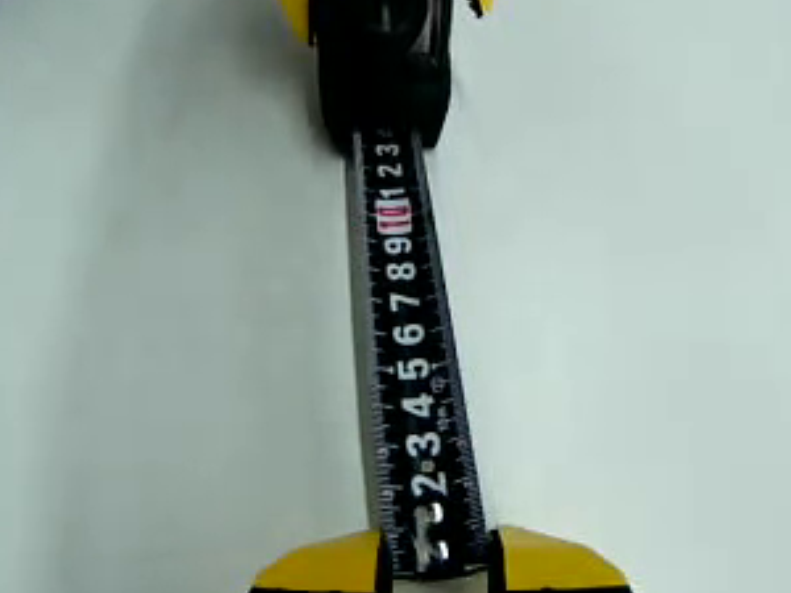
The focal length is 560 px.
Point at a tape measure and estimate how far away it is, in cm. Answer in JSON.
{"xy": [431, 517], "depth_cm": 11.7}
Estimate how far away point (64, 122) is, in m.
0.210
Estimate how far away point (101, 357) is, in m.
0.148
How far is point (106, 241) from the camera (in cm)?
17.3
